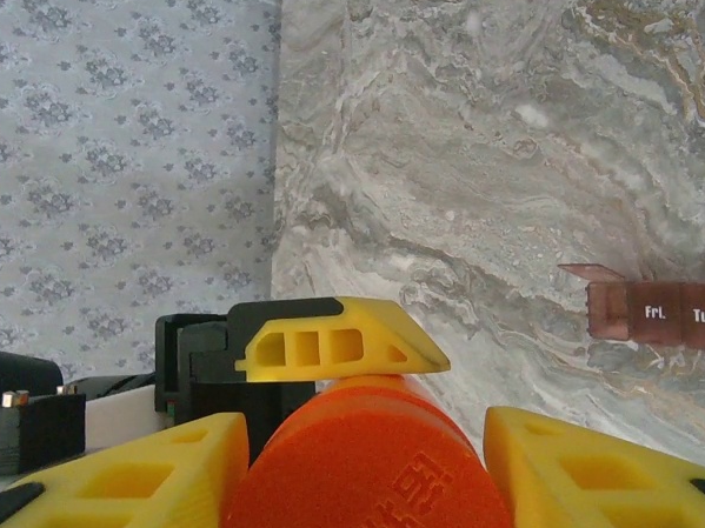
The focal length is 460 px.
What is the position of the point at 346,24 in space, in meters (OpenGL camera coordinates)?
(-0.007, 0.292, -0.552)

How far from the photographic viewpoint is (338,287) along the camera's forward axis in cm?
58.7

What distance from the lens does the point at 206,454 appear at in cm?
7.3

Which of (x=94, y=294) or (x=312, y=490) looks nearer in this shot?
(x=312, y=490)

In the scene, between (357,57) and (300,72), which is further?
(300,72)

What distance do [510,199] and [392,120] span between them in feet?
0.572

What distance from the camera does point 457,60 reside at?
0.419m

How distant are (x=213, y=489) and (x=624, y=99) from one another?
34.4cm

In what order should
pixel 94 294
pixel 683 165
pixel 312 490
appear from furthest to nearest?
1. pixel 94 294
2. pixel 683 165
3. pixel 312 490

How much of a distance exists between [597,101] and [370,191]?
0.261 metres

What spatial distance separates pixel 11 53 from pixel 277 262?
0.422m

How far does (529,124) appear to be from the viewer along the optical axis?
36.3 cm

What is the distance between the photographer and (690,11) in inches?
10.78

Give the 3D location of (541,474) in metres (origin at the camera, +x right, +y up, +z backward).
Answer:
(0.027, -0.030, -0.065)

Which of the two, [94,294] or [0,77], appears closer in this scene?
[0,77]

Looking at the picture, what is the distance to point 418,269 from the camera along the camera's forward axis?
0.470 m

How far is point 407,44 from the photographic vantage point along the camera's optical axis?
470mm

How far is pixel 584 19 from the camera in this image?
0.325 m

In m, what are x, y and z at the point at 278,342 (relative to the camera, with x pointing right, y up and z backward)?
(-0.024, -0.026, -0.150)

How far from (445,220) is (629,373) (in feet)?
0.657

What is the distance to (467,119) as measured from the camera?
0.413 m

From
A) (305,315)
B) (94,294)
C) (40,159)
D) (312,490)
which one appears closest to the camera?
(312,490)

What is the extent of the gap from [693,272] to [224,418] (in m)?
0.304
